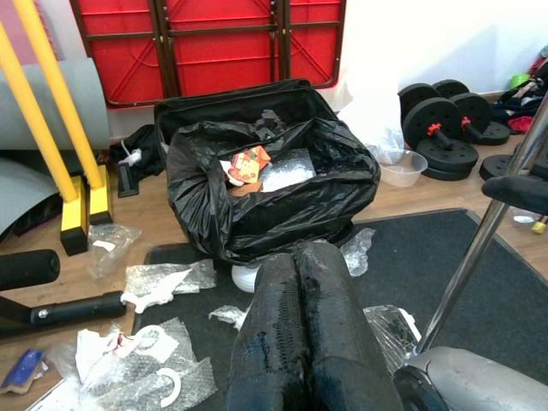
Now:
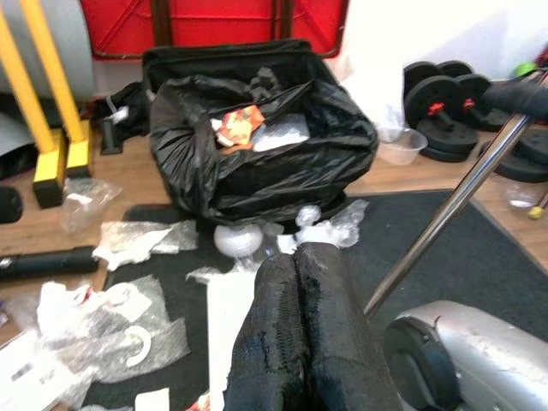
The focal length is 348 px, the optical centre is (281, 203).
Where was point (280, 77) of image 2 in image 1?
[282, 114]
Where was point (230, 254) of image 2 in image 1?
[248, 290]
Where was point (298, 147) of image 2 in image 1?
[304, 186]
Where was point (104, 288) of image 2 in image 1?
[133, 332]
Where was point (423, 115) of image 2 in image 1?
[422, 135]
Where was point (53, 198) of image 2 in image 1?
[79, 244]
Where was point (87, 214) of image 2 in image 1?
[112, 260]
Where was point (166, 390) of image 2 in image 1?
out of view
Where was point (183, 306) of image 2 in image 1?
[208, 345]
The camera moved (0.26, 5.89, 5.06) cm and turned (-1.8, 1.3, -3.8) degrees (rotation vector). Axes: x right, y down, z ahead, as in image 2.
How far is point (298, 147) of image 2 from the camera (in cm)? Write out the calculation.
Same point in image 1: (304, 186)
Lens distortion: small
With the camera's turn undone = (304, 186) rotated by (1.8, -1.3, 3.8) degrees = (298, 176)
Parallax in y = 176 - 147 = 29 px
Pixels from centre = 176 - 203 = -27 px
Depth = (focal length * move down - pixels from centre * move ahead) / parallax = (348 * 5.89 - (-27) * 5.06) / 29 = (2049.72 - (-136.62)) / 29 = 2186.34 / 29 = 75.4 cm
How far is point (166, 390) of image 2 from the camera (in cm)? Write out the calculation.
Same point in image 1: out of view, so can't triangulate
Depth ≈ 52.9 cm
